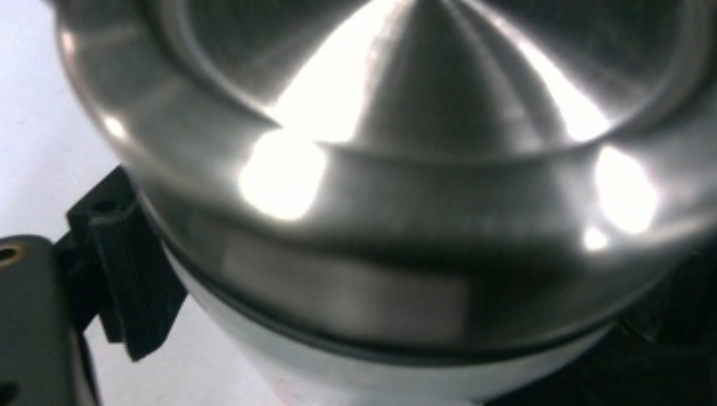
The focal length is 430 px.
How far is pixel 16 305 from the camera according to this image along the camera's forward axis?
60 millimetres

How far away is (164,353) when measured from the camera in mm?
221

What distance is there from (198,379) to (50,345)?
0.591 feet

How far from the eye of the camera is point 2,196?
26.0 centimetres

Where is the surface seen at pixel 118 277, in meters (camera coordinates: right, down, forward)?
(-0.042, 0.013, 0.076)

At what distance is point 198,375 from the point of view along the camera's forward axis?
21.7 cm

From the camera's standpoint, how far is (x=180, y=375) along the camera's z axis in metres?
0.216

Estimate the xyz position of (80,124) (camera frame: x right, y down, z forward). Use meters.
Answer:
(-0.194, -0.055, 0.297)

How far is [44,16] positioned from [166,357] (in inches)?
12.60

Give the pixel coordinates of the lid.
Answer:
(411,104)

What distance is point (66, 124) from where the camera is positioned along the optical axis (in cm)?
29.7

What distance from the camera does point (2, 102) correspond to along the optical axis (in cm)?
30.0

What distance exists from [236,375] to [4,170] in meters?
0.202

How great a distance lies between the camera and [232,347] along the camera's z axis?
22.7 cm

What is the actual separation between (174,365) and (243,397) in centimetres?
3.9
